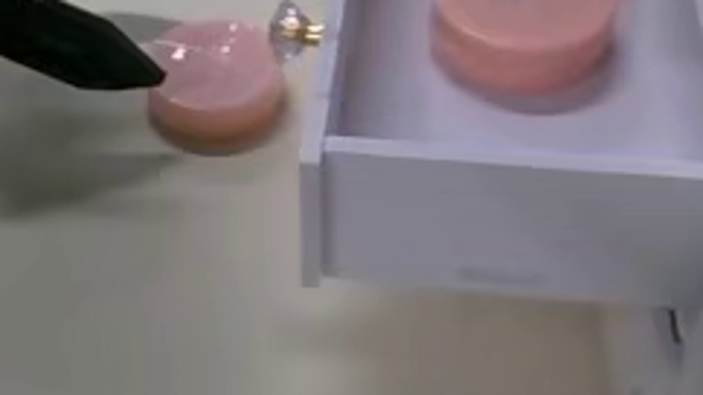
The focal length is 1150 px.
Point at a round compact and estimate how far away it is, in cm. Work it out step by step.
Location: (527, 10)
Edge pixels: (434, 17), (614, 17)
Size in pixels = 614 − 434 = 180 px
Actual size ≈ 4.9 cm
Distance = focal length × actual size / size in pixels = 1150 × 4.9 / 180 = 31.3 cm
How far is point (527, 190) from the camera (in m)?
0.256
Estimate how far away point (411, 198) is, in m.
0.264
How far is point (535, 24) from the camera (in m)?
0.314
